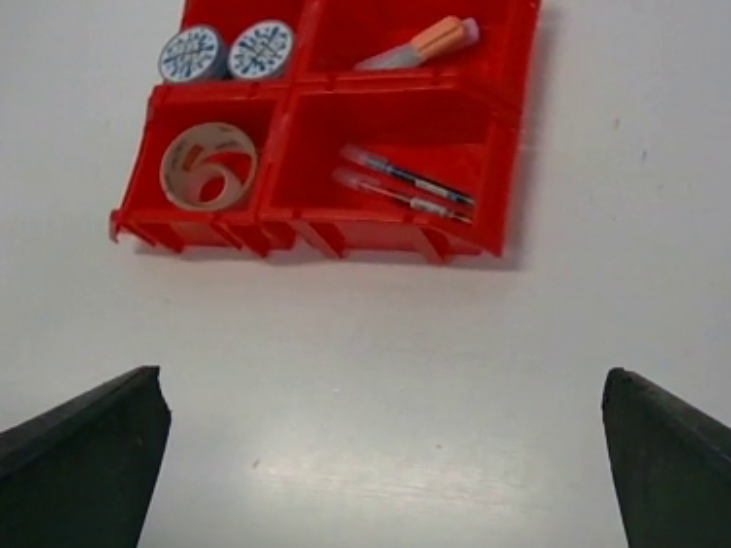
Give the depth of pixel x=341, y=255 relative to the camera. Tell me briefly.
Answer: 63.3 cm.
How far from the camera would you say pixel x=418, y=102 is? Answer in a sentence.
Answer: That's 59.0 cm.
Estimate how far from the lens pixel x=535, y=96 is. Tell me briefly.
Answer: 62.9 cm or so.
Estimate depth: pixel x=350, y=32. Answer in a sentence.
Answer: I'd say 68.4 cm.
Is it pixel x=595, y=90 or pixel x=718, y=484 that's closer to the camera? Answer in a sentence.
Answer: Pixel x=718, y=484 is closer to the camera.
